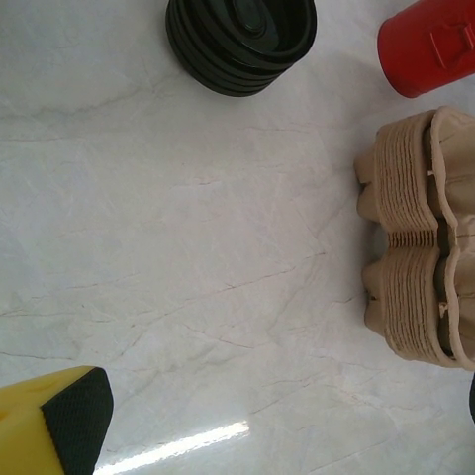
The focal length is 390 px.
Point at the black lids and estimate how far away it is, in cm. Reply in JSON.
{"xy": [241, 39], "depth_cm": 23.3}
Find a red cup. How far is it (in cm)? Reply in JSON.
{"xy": [441, 45], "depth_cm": 36.4}
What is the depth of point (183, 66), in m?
0.28
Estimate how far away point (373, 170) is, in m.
0.33
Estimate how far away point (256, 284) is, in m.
0.31
